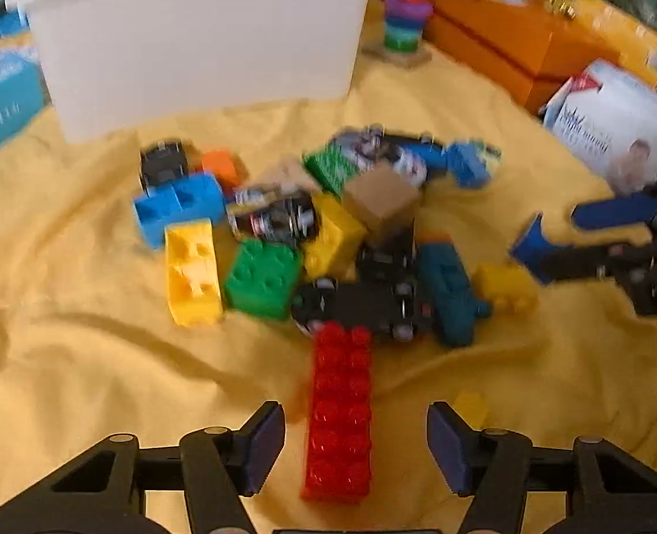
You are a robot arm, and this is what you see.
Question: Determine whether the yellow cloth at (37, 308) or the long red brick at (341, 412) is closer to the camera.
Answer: The long red brick

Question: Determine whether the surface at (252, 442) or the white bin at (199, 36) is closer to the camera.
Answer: The surface at (252, 442)

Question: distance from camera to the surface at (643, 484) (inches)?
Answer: ~2.4 inches

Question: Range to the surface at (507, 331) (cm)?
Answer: ~21.3 centimetres

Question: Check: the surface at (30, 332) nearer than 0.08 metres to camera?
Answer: No

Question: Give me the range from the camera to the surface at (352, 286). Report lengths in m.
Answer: ~0.210 metres

